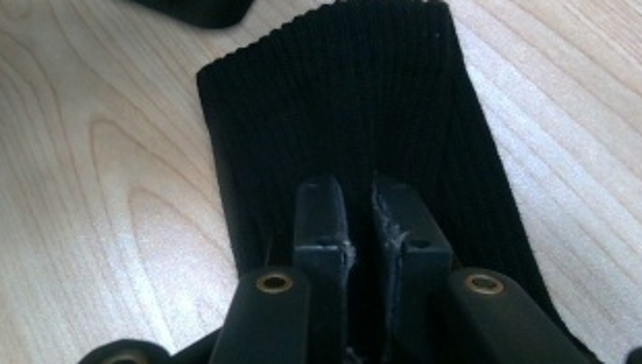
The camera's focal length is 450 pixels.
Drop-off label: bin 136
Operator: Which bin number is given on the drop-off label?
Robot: Bin 136
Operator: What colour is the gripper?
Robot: The gripper is black.
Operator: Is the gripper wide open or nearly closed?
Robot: The gripper is nearly closed, with just a narrow gap between its fingers.
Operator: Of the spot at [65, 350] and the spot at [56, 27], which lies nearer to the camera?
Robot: The spot at [65, 350] is nearer.
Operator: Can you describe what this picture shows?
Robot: A black gripper is over a piece of dark ribbed fabric, which looks like a sock, lying on a light wood-grain surface, with part of another dark object at the top edge.
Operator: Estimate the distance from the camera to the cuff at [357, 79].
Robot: Depth: 108 mm.
